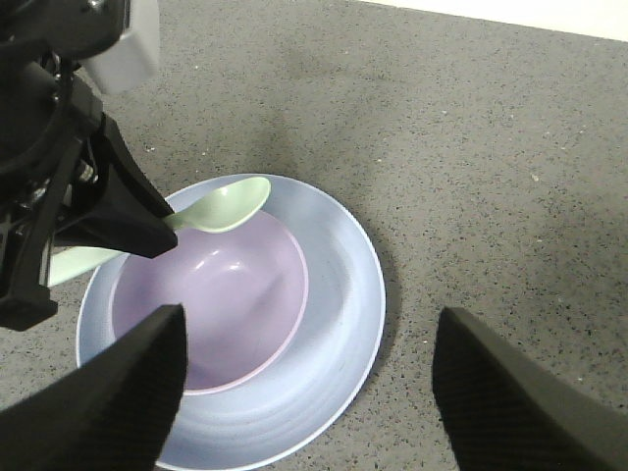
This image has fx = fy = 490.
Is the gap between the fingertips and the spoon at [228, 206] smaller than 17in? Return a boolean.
True
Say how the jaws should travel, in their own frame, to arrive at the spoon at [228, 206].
Left by 49mm, down by 24mm, forward by 166mm
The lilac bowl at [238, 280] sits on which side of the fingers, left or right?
Left
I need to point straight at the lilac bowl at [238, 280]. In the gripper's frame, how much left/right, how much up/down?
Left by 56mm, down by 110mm
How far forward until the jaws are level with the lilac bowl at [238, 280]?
Approx. 233mm
